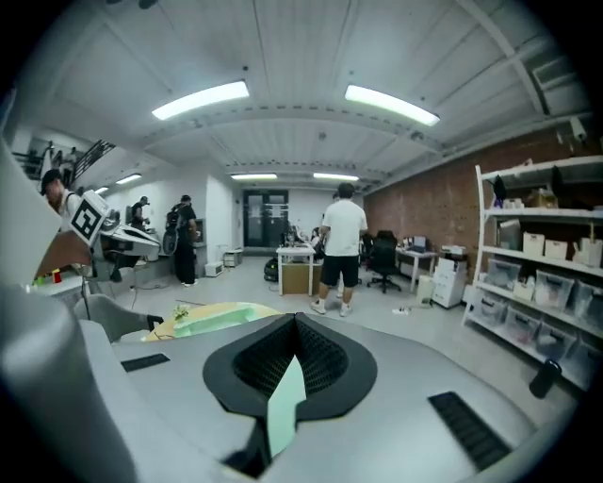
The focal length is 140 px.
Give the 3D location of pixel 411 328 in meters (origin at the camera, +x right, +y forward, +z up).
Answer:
(1.360, 1.319, -1.038)

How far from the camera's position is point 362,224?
66.26 inches

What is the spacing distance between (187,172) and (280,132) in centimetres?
251.4

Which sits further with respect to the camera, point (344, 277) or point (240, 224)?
point (240, 224)

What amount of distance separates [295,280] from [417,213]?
3160 mm

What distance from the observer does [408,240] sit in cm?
288.0

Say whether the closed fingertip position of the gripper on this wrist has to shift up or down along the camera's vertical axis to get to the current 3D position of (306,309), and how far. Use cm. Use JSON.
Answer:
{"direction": "down", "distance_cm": 88.4}

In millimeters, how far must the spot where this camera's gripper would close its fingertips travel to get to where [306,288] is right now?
2332

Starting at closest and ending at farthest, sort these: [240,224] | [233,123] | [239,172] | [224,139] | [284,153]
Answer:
1. [233,123]
2. [224,139]
3. [284,153]
4. [239,172]
5. [240,224]

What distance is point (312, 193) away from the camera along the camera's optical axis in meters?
5.352

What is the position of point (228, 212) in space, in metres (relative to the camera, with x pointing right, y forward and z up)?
(-2.242, 4.185, 0.970)

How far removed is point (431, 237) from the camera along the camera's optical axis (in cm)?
238.7

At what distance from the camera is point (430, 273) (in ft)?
7.390

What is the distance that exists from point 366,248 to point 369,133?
282.2 centimetres

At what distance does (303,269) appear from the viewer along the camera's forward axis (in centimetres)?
229.0

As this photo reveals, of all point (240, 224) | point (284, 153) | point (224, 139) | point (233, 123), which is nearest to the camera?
point (233, 123)

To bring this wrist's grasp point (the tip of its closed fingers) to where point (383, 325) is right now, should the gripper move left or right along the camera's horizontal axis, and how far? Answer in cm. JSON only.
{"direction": "right", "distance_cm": 104.7}

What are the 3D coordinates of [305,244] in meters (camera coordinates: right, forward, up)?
(0.130, 2.976, -0.029)

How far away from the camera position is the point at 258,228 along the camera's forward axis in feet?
17.911

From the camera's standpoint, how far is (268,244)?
218.66 inches

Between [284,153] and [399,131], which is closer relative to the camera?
[399,131]

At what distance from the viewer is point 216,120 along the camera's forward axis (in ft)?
5.144

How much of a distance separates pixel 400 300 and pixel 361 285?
0.836 meters

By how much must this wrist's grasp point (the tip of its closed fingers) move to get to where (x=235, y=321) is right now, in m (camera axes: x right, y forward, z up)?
(-0.274, 0.442, -0.287)

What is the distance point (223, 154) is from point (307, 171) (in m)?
2.217

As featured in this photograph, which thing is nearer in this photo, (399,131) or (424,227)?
(399,131)

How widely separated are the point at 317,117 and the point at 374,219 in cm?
394.4
